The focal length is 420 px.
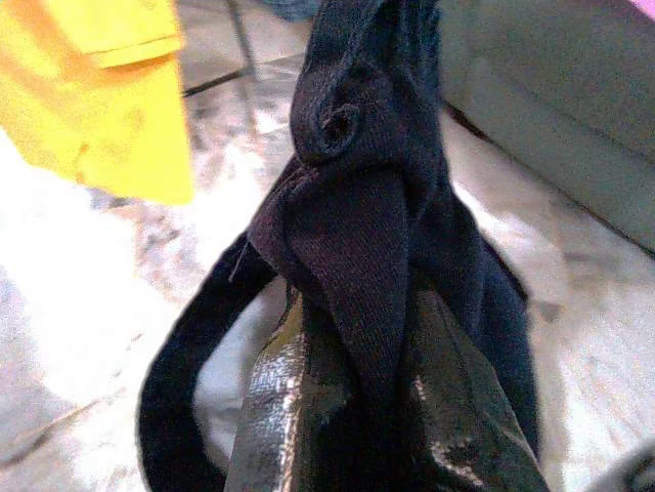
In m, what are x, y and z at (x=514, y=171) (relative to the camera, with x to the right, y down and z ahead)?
(0.460, -0.182, 1.025)

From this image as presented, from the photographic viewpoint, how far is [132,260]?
2.781 feet

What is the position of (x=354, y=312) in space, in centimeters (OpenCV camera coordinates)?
(0.4, 1.0, 6.2)

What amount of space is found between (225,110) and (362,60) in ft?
3.740

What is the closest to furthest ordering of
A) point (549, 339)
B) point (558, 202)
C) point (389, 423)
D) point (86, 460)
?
point (389, 423)
point (86, 460)
point (549, 339)
point (558, 202)

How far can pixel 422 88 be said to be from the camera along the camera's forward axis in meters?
0.082

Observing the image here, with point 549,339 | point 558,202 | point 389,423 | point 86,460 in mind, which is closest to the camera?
point 389,423

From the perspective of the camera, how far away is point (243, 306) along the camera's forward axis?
0.112 metres

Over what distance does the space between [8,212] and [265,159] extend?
0.584 m

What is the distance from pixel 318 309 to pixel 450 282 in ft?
0.133

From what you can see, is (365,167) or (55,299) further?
(55,299)

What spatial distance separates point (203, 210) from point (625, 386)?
2.965 feet

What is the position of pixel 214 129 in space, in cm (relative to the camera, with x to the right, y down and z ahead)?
(-30.5, -30.2, 107.8)

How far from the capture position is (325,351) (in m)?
0.061

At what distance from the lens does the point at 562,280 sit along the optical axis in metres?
0.853

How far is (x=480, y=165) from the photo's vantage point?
1032mm

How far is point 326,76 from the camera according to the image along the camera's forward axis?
0.072 metres

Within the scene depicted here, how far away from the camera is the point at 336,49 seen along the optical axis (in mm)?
76

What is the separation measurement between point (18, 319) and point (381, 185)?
0.935m

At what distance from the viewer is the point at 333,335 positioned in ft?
0.210

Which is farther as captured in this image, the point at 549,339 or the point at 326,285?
the point at 549,339

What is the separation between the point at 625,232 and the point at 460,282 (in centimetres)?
97.2

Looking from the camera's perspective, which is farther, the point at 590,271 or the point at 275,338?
the point at 590,271
